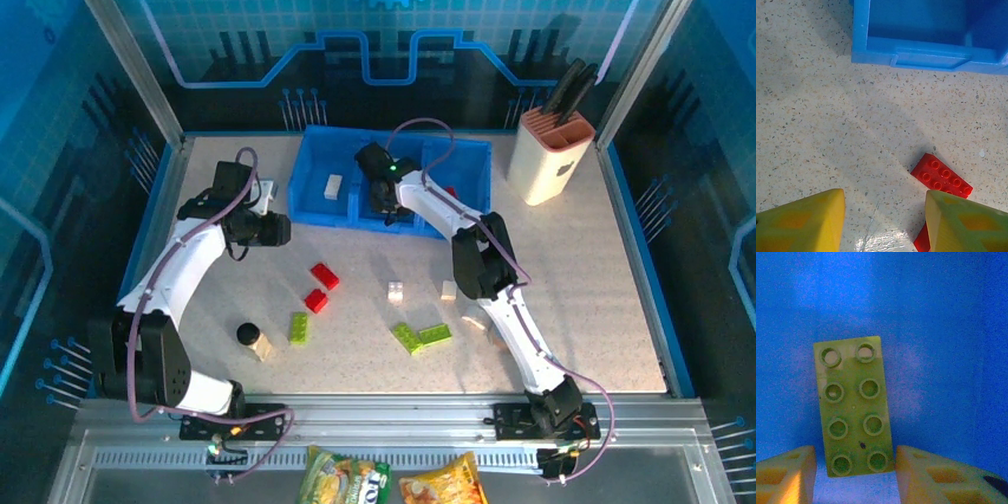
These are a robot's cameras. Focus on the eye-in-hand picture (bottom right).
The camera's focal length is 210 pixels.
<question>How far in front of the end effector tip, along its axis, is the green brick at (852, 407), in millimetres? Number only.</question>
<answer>5</answer>
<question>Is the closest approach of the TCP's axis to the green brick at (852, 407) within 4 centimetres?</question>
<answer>yes</answer>
